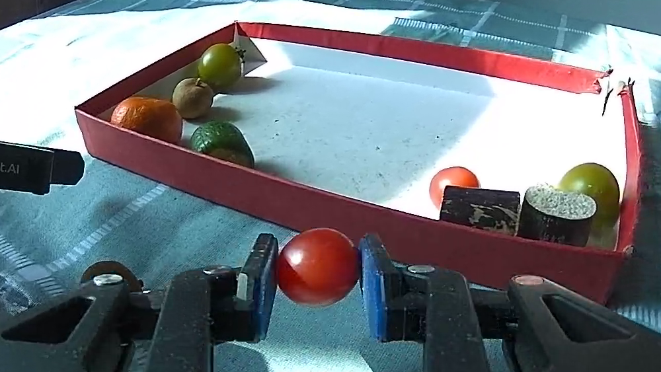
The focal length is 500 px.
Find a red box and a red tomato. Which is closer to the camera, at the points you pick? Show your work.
Red box: at (343, 211), depth ≈ 21.1 cm
Red tomato: at (318, 267), depth ≈ 11.4 cm
Depths: 11.4 < 21.1
Closer: red tomato
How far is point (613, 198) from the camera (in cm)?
20.3
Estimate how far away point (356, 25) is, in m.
0.51
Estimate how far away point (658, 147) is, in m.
0.28
